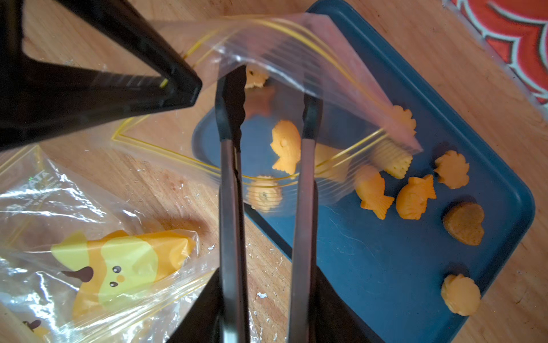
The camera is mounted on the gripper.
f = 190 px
Operator: Is the yellow fish at x=413, y=195 still farther away than 5.2 cm along the line the tool tip is pointing?
Robot: Yes.
Operator: What distance is the blue tray at x=385, y=262 from the camera at in centimetres?
Robot: It's roughly 23.8 cm from the lens.
Operator: Which way must you shift to be aligned with the blue tray at x=385, y=262: left or right?
Robot: That's right.
Operator: How far across, left or right, is the yellow fish at x=413, y=195 from the jaws in centimetres?
Robot: Approximately 17.0 cm to the right.
